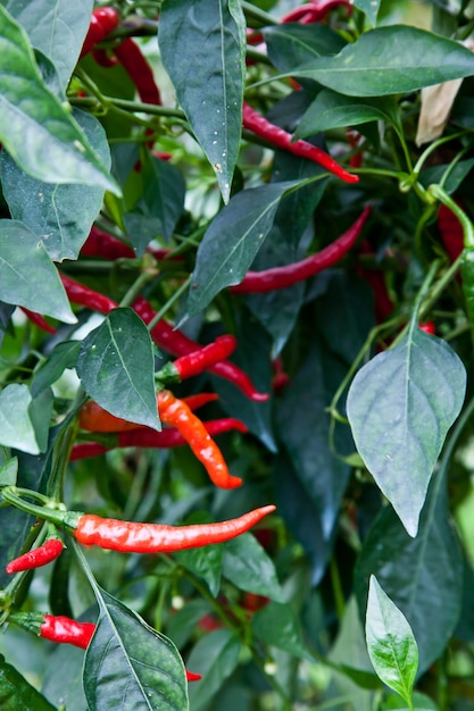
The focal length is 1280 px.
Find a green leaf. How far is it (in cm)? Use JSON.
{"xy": [406, 417], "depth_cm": 46.0}
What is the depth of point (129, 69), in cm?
59.6
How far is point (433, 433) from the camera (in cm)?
45.3
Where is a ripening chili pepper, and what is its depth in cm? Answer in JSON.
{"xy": [158, 532], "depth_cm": 43.8}
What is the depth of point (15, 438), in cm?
40.2
